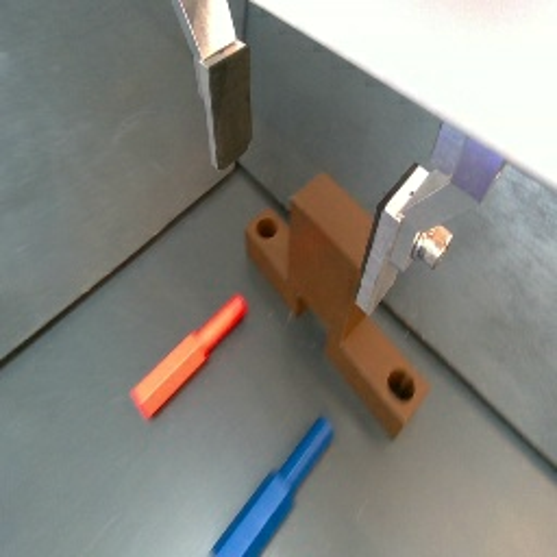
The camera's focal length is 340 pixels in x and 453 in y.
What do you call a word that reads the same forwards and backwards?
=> A palindrome
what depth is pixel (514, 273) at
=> About 9.8 inches from the camera.
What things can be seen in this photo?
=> A red peg, a blue peg, a brown block with two holes, and metal gripper fingers on a grey surface with grey walls.
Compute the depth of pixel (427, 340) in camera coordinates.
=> Pixel (427, 340) sits about 11.0 inches away.
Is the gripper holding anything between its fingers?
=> No, nothing
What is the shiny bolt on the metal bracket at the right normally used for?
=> Fastening parts together
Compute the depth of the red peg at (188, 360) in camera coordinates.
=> Estimated at 10.4 inches.
